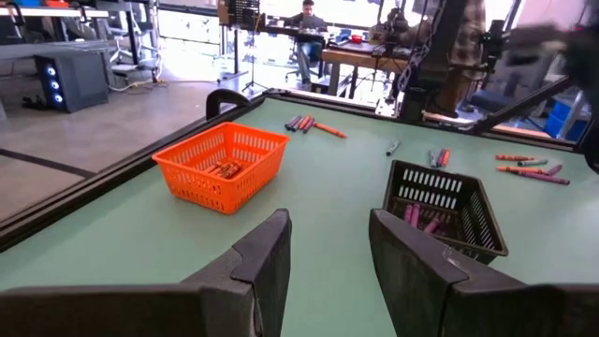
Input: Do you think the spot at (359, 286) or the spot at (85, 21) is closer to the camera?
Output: The spot at (359, 286)
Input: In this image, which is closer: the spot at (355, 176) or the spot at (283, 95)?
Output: The spot at (355, 176)
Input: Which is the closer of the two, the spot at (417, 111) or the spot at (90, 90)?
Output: The spot at (417, 111)
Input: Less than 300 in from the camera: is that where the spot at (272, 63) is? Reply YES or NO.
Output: YES
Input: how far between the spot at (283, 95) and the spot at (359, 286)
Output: 24.0 in
